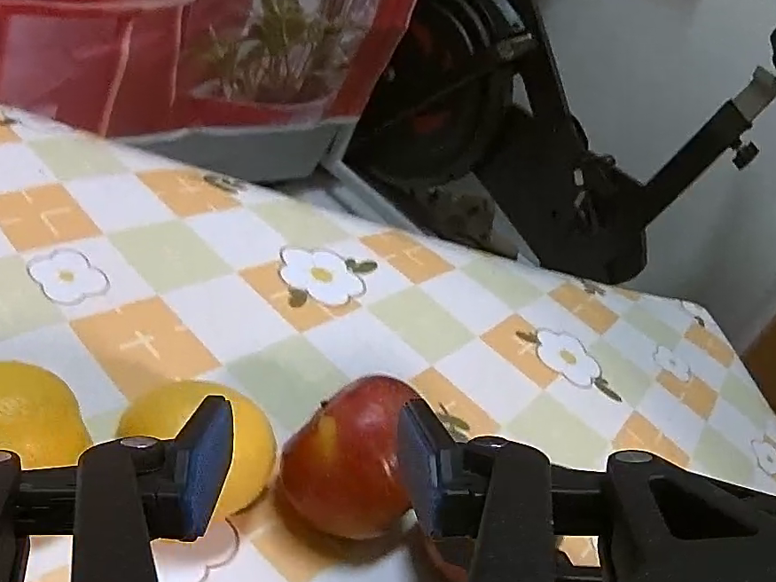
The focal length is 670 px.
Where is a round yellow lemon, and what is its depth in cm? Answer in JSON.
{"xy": [21, 407], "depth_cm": 20.4}
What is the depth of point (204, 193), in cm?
43.8
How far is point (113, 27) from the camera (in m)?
0.846
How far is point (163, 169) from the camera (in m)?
0.447
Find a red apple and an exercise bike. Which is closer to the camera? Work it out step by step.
Red apple: pixel (341, 483), depth: about 24.1 cm
Exercise bike: pixel (440, 119), depth: about 134.9 cm
Comparison: 24.1 < 134.9
Closer to the camera: red apple
